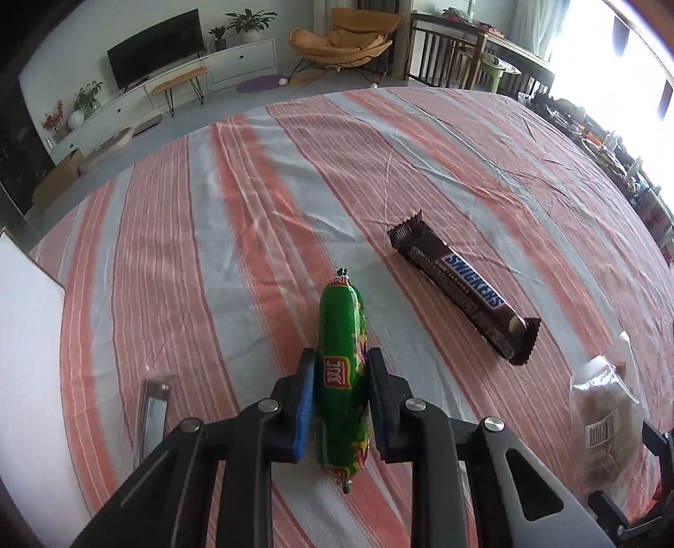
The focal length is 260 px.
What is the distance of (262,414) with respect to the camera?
2.75 inches

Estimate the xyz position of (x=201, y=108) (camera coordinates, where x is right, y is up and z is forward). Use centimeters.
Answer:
(-108.4, 141.2, 145.4)

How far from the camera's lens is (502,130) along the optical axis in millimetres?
276

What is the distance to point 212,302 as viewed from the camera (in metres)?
0.141

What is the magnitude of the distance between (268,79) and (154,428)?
248.7 cm

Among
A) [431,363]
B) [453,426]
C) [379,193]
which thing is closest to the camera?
[453,426]

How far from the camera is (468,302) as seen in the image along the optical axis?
0.133 meters

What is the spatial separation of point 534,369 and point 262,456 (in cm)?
15.7

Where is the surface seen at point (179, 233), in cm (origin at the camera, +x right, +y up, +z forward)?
(-12.2, 4.2, 16.8)

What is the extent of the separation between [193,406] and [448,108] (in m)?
0.445

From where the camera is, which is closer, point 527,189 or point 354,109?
point 527,189

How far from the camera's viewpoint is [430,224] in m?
0.173

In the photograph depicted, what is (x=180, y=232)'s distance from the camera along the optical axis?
6.62 inches

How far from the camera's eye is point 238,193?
0.611 ft

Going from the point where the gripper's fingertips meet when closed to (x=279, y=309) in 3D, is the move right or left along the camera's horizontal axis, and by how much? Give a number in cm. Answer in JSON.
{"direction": "left", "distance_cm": 3.3}

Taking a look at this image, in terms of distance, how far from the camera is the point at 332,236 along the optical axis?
0.165m

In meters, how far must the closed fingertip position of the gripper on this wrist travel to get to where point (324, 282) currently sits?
0.044

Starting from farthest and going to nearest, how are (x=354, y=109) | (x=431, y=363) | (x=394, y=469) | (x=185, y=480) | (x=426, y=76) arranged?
(x=426, y=76), (x=354, y=109), (x=431, y=363), (x=394, y=469), (x=185, y=480)

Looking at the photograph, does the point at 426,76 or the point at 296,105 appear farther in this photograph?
the point at 426,76

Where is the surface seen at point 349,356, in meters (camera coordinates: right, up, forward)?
(0.004, -0.028, 0.104)

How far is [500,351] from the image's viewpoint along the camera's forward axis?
0.127 metres

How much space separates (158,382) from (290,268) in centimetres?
10.1

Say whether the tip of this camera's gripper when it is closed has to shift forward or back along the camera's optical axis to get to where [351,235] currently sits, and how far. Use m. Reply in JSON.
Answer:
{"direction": "forward", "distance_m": 0.035}

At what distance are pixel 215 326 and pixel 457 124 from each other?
34.9 cm

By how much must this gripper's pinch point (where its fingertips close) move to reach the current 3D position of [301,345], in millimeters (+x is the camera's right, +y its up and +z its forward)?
(-20, 6, 1)

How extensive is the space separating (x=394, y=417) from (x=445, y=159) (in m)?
0.235
